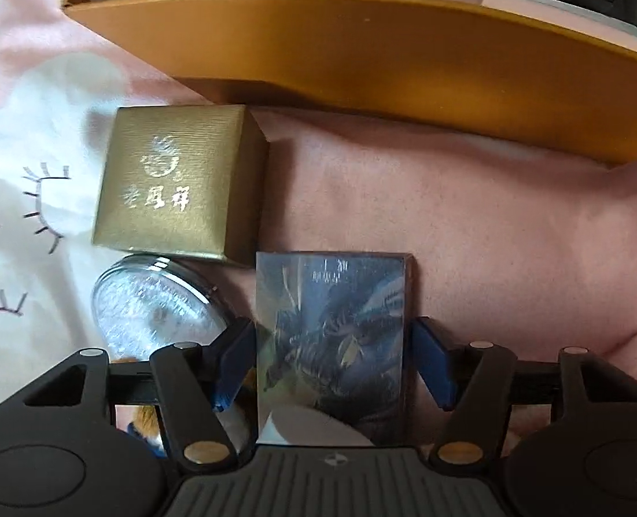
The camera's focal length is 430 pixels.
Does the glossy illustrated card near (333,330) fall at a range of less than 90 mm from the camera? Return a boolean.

false

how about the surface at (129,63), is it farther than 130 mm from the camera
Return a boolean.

true

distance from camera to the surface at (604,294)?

138 mm

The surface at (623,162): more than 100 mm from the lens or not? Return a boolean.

true

